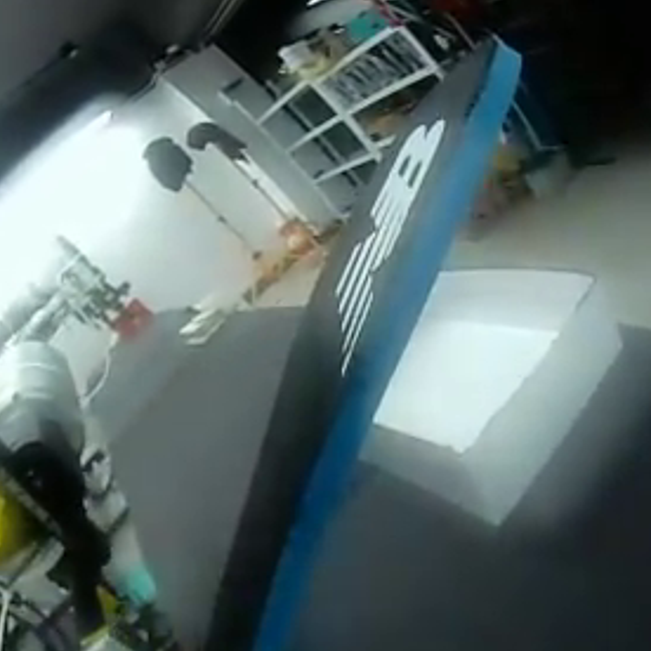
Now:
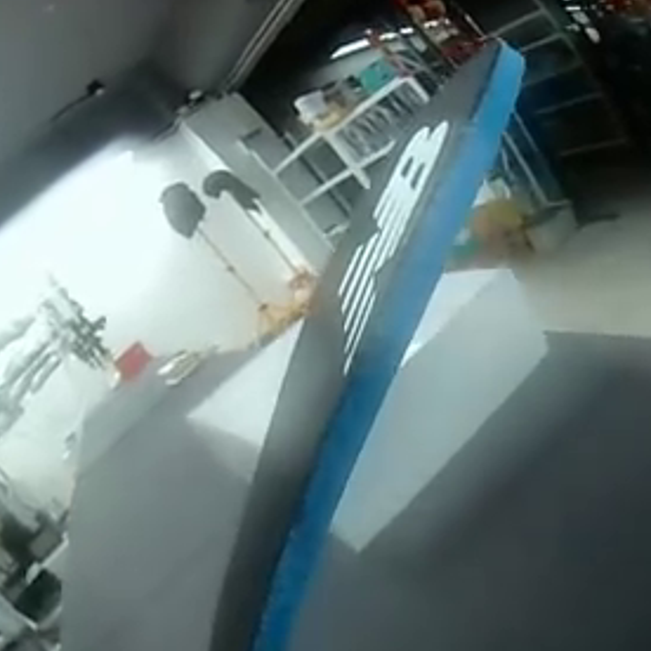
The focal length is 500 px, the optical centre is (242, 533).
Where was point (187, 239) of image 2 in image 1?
[175, 192]
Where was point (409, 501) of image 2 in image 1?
[531, 481]
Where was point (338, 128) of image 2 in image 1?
[325, 77]
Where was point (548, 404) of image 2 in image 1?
[632, 400]
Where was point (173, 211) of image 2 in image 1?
[158, 166]
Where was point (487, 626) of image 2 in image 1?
[618, 587]
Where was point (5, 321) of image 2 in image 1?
[26, 293]
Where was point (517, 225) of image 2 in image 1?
[514, 170]
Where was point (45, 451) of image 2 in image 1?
hidden
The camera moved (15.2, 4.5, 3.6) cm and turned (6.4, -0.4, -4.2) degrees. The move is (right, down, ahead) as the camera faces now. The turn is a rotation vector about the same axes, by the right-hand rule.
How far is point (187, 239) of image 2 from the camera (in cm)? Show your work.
Match in image 1: (175, 192)
Lens distortion: too large to triangulate
Depth ≈ 408.2 cm
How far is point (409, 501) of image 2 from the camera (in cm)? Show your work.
Match in image 1: (531, 481)
Lens distortion: too large to triangulate
Depth ≈ 39.4 cm
